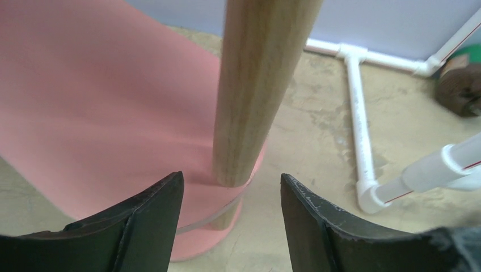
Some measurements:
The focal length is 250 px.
lateral correction for the wooden post seen at (268, 28) - Right
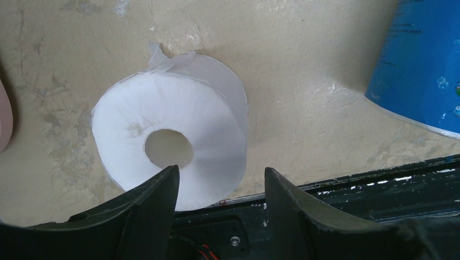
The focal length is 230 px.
lateral correction for the bare white roll seen at (184, 97) - Left
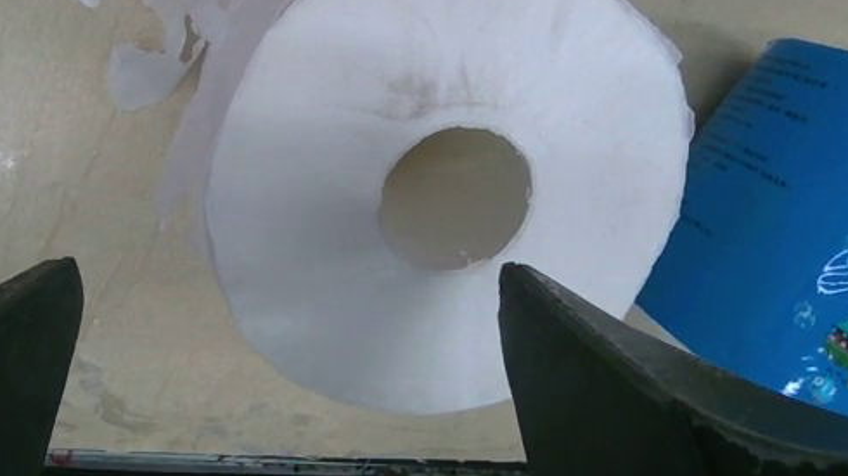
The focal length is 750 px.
lateral correction for the white roll seen at (393, 33) - Right
